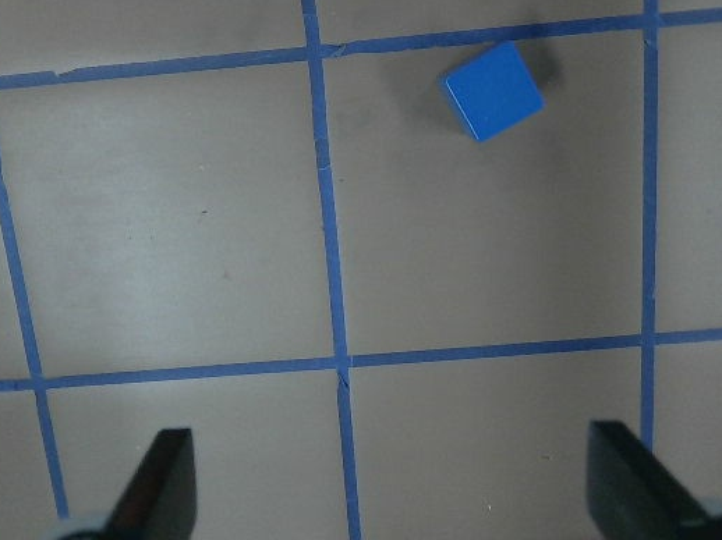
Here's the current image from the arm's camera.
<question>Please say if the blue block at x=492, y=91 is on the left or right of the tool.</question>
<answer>Right</answer>
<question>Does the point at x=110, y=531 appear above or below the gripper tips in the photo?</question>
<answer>Below</answer>
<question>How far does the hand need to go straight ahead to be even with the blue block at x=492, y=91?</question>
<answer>27.2 centimeters</answer>
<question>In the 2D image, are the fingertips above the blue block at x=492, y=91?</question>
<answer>No</answer>
